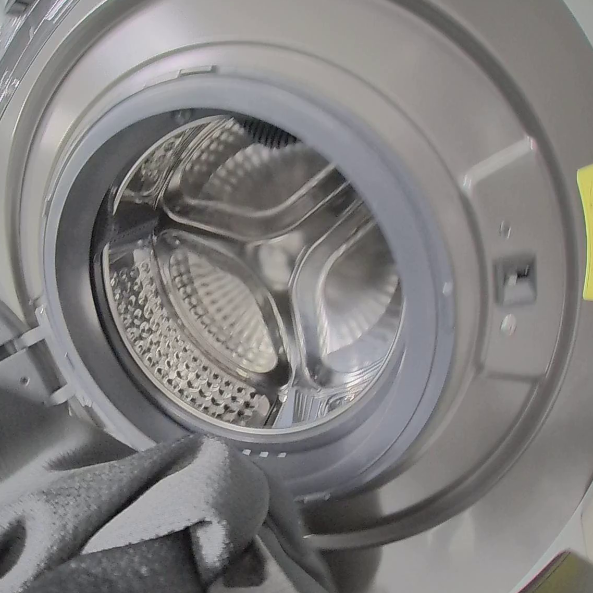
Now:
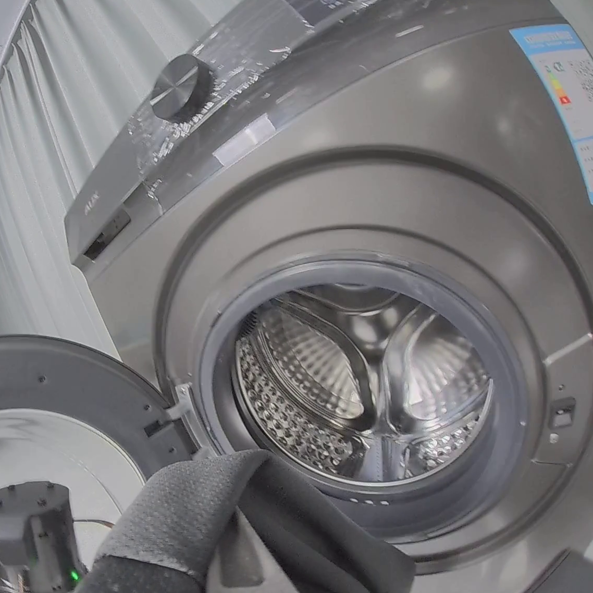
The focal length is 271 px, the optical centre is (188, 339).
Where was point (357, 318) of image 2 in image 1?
[264, 251]
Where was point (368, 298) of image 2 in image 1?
[272, 224]
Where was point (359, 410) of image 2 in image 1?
[272, 363]
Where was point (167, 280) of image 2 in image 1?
[13, 176]
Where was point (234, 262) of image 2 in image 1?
[62, 135]
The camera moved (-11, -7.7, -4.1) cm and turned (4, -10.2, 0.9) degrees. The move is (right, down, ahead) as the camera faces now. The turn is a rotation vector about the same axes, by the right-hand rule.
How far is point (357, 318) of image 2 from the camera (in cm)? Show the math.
Match in image 1: (264, 251)
Lens distortion: too large to triangulate
Estimated depth ≈ 42.3 cm
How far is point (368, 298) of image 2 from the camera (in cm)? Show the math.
Match in image 1: (272, 224)
Lens distortion: too large to triangulate
Estimated depth ≈ 39.8 cm
